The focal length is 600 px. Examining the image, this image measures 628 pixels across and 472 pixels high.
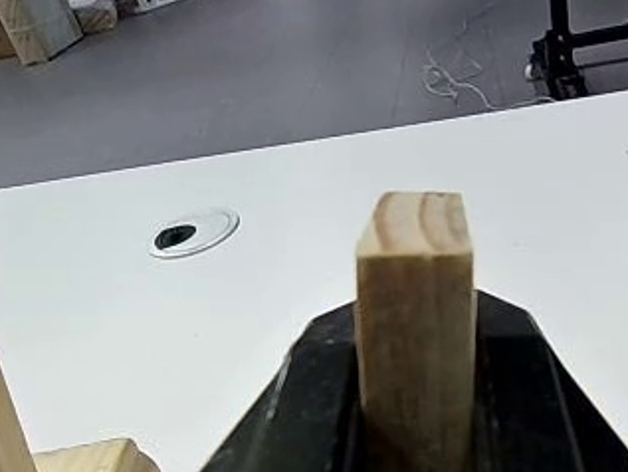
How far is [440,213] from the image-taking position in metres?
0.070

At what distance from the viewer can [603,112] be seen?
0.340m

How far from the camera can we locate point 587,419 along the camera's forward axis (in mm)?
60

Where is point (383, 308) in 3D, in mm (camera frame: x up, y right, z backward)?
(-7, 7, -61)

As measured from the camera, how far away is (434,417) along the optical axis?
6.2 cm

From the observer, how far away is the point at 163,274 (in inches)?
12.66

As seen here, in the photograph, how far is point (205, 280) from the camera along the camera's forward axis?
30.6 cm

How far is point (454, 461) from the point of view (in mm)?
63

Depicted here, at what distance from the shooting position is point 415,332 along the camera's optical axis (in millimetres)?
61

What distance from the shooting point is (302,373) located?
0.232ft
